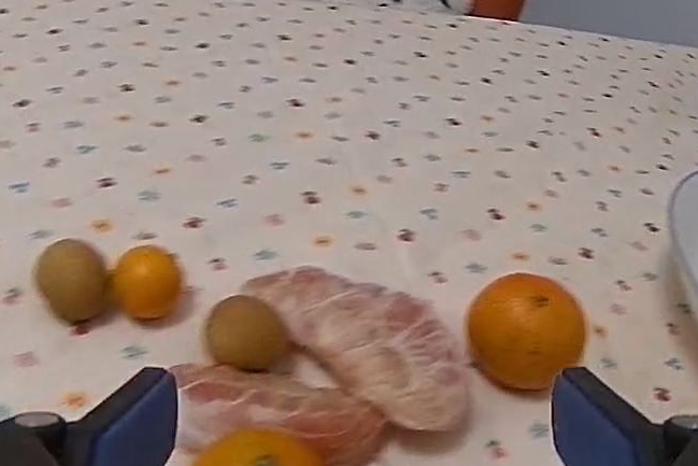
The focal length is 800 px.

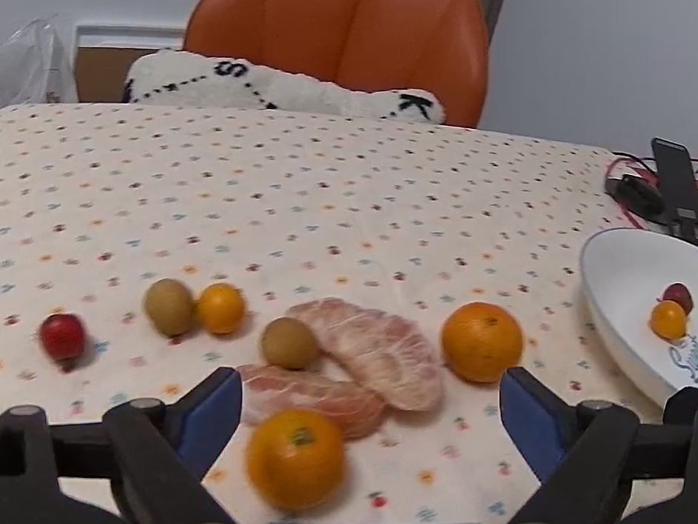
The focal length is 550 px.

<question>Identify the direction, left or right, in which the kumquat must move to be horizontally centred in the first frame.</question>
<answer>right</answer>
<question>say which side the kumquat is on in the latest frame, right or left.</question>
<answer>left</answer>
